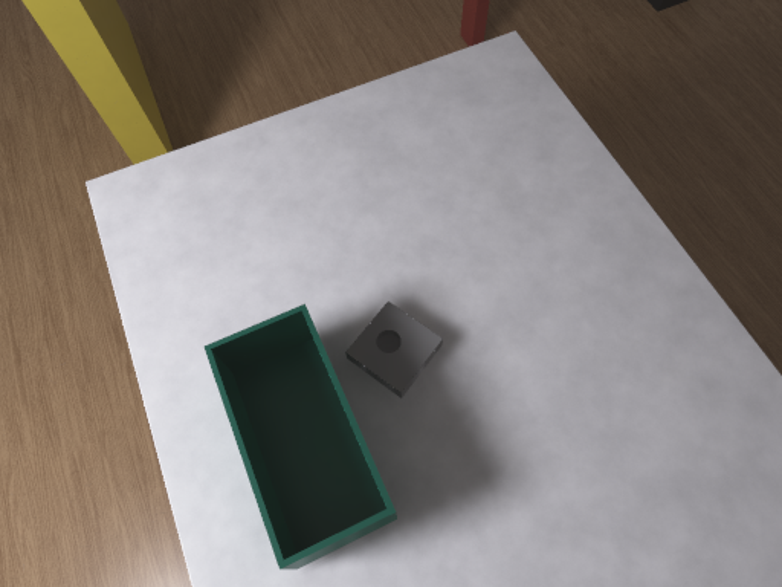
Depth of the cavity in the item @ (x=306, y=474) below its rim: 10 centimeters
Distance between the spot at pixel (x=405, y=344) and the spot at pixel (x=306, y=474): 22 centimeters
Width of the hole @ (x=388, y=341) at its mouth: 4 centimeters
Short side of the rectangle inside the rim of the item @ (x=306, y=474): 13 centimeters
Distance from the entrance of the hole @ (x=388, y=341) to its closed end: 2 centimeters
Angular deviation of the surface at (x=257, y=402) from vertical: 90°
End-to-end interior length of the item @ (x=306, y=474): 27 centimeters
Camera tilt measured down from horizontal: 65°
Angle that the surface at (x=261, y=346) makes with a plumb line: 0°
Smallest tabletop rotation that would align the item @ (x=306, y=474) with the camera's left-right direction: 65°
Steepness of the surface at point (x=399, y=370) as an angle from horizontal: 0°
